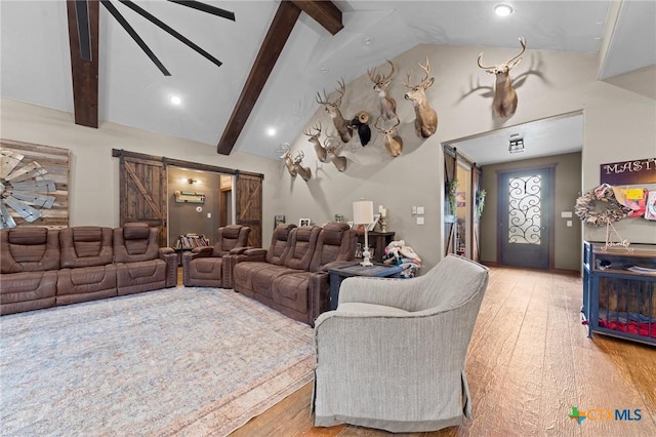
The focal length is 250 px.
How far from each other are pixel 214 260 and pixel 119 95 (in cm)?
332

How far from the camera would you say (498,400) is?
5.29 ft

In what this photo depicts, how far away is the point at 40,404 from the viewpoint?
159 cm

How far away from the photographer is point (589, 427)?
141cm

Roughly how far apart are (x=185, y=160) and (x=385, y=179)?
4.39 m

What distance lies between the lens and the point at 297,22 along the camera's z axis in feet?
13.6

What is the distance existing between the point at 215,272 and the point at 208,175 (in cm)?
459

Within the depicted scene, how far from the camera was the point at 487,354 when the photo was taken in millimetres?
2180

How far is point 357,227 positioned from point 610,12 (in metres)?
3.88

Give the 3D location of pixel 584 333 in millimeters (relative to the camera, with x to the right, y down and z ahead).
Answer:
(2563, 1151, 2527)

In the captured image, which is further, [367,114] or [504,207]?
[504,207]

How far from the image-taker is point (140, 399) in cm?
164

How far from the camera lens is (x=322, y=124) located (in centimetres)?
582

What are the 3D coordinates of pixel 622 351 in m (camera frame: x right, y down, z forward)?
(2.55, 1.15, 2.20)

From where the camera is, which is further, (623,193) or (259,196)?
(259,196)

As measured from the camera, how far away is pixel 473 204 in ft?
19.8

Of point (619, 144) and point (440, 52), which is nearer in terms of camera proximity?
point (619, 144)

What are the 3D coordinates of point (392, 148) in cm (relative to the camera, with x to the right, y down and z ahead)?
(111, -121, 438)

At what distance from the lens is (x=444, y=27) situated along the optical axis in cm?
345

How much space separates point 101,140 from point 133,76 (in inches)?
52.6

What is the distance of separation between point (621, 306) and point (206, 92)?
6650mm

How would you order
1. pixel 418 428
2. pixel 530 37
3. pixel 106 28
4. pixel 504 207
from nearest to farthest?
1. pixel 418 428
2. pixel 530 37
3. pixel 106 28
4. pixel 504 207

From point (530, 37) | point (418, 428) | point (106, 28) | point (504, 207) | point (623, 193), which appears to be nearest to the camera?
point (418, 428)
